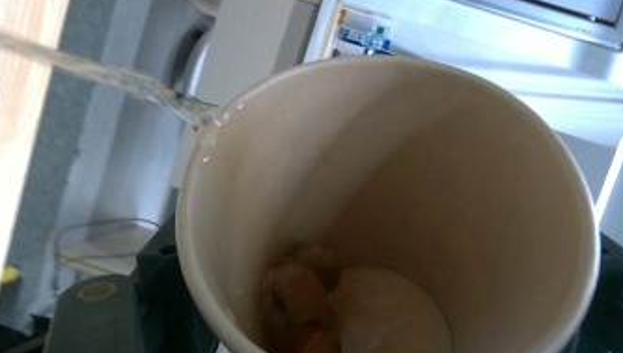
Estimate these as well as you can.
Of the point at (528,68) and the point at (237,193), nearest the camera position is the point at (237,193).
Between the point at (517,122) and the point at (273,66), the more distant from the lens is the point at (273,66).
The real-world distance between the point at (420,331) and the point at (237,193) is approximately 7.7 cm.
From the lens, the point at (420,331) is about 12.6 cm away.
